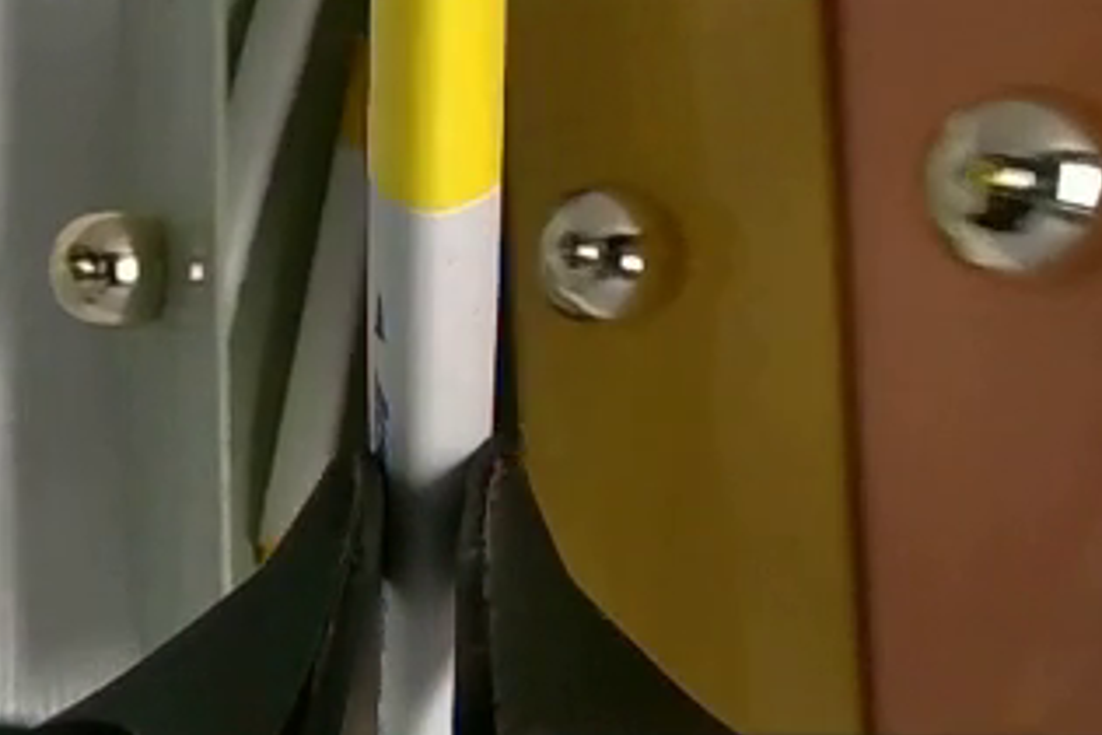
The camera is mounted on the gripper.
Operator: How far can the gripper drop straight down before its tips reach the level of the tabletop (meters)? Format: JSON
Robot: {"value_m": 0.177}
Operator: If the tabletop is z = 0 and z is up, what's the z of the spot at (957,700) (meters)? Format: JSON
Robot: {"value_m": 0.190}
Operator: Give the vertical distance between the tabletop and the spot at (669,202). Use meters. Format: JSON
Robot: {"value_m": 0.143}
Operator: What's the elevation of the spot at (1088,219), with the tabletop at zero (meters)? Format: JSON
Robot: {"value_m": 0.216}
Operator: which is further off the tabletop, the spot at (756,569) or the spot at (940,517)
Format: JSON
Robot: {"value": "spot at (940,517)"}
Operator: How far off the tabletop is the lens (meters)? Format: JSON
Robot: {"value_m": 0.311}
